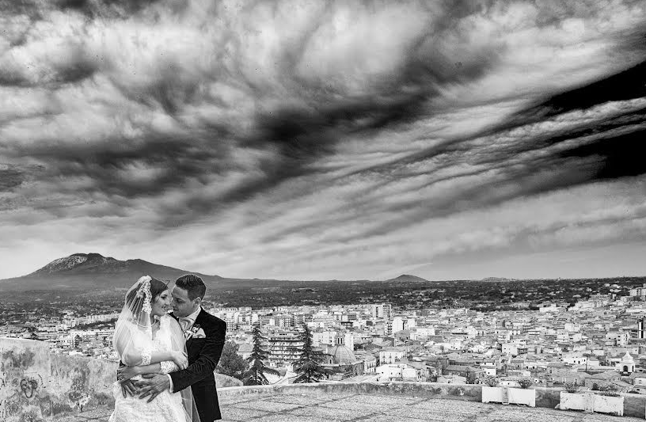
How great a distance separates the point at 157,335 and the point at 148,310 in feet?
0.40

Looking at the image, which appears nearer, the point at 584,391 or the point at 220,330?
the point at 220,330

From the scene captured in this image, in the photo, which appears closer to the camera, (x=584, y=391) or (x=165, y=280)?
(x=165, y=280)

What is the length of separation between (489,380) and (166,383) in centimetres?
761

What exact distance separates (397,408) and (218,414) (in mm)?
4168

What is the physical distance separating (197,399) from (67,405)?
144 inches

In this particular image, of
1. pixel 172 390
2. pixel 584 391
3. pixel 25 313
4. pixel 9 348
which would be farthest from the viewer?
pixel 25 313

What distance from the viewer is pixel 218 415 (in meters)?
2.94

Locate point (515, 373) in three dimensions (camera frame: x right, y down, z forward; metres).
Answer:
(19.24, 16.22, 59.87)

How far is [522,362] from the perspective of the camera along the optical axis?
229 ft

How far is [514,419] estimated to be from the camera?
6215 millimetres

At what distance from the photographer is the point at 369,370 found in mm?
69104

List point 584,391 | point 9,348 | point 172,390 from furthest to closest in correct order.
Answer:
point 584,391, point 9,348, point 172,390

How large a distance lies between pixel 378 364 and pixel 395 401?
69.7m

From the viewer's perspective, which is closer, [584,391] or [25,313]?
[584,391]

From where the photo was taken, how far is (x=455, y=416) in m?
6.25

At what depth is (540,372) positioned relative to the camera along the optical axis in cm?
6166

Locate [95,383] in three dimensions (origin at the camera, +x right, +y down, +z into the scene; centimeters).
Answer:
(-236, 179, 621)

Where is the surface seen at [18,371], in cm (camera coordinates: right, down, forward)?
(-278, 147, 545)

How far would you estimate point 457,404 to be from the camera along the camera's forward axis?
7.08 metres

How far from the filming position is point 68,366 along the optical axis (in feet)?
19.5

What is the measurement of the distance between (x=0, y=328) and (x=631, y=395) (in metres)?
55.3

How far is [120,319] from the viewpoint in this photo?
108 inches
